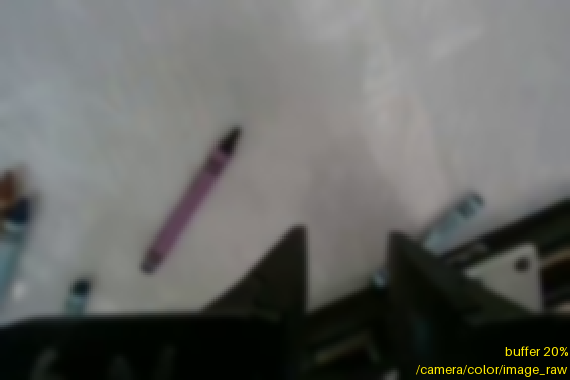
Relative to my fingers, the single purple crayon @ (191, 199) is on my left.
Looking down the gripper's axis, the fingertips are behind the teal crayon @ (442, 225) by 0.095 metres.
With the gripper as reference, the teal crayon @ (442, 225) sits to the right.
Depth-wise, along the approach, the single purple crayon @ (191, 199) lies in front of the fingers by 0.067 metres.
